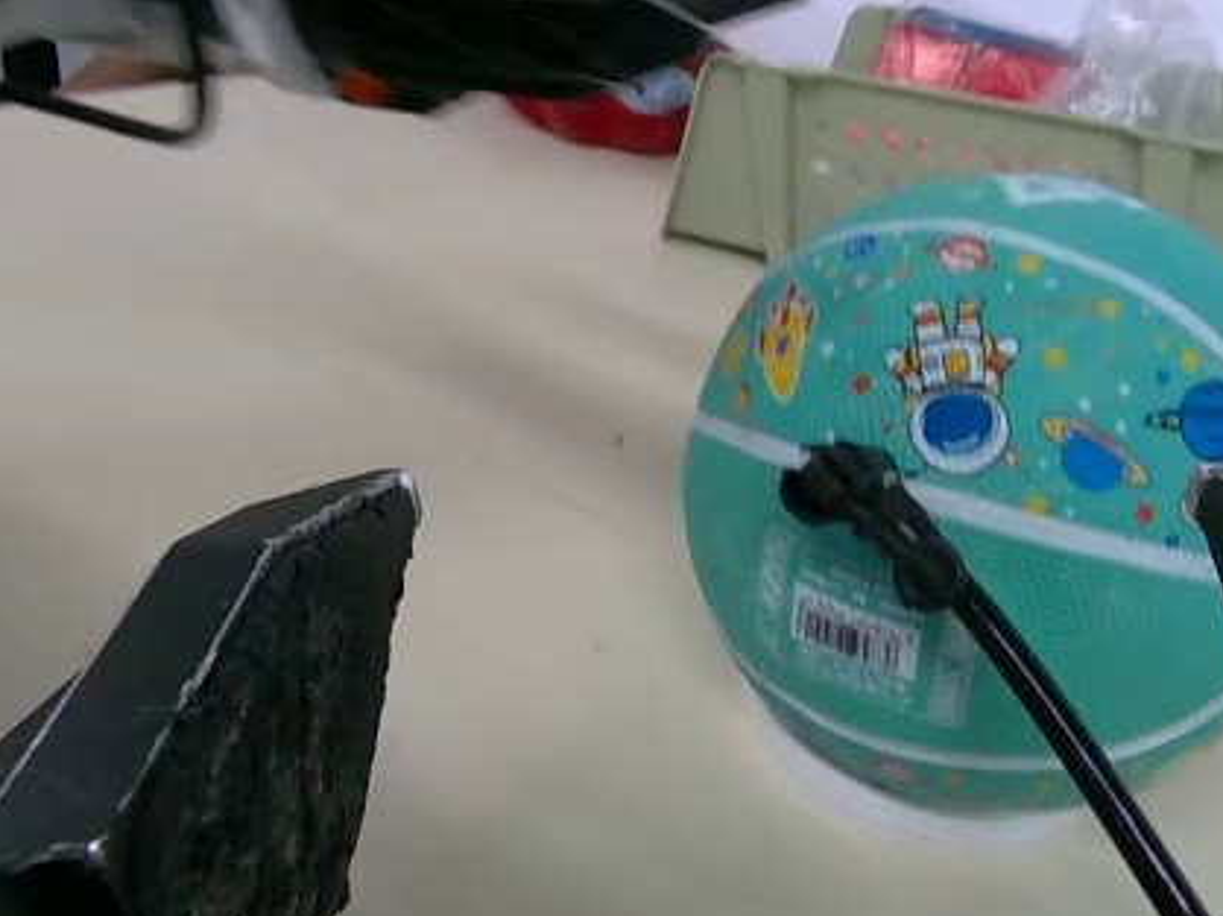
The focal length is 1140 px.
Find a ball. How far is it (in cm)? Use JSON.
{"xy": [1040, 340], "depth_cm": 24.7}
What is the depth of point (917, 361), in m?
0.253
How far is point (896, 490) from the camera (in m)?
0.235
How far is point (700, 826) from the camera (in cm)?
29.1
